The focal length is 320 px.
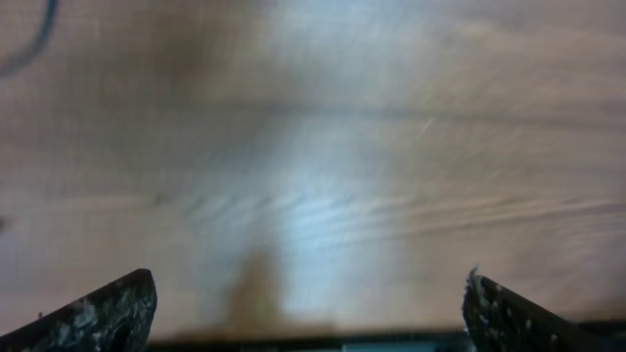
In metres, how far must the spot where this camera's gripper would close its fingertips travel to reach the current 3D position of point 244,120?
0.197

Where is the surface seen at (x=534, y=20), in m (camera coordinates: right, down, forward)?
(0.176, -0.125, 0.252)

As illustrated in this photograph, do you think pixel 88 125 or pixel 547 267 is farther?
pixel 547 267

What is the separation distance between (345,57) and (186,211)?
201 millimetres

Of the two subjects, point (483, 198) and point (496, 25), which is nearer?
point (496, 25)

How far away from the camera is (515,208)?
341 mm

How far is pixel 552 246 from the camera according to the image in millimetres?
375

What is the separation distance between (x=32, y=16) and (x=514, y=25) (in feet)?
1.166

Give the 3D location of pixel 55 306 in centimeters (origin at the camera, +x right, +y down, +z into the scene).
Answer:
(-28.0, 14.1, 34.0)

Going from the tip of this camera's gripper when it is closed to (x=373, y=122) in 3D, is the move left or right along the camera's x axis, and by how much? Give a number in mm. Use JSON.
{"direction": "right", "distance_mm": 53}

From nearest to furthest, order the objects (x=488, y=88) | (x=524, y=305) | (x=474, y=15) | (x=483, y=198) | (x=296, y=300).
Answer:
(x=524, y=305), (x=474, y=15), (x=488, y=88), (x=483, y=198), (x=296, y=300)

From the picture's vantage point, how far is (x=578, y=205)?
34.9cm

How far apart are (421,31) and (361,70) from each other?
5.4 centimetres

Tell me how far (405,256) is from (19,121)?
14.85 inches

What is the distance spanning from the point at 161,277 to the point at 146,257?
0.030 meters

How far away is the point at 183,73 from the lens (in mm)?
244

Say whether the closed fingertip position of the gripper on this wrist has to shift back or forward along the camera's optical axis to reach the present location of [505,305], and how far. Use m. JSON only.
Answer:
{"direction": "back", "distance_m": 0.019}

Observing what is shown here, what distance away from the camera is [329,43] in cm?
24.4

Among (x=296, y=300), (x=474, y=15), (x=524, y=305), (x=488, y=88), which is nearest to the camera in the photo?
(x=524, y=305)

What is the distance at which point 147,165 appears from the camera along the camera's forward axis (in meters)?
0.276

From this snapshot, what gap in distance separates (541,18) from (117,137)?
0.357 m

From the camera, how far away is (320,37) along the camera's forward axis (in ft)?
0.794

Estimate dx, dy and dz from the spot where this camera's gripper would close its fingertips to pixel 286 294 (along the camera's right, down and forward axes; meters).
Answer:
(-0.031, 0.103, 0.271)

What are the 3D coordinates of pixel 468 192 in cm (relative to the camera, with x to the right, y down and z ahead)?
(15.8, 1.6, 32.4)

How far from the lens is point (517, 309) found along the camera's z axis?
72mm

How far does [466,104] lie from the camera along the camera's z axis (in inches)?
10.98

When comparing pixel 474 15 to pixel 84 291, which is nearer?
pixel 474 15
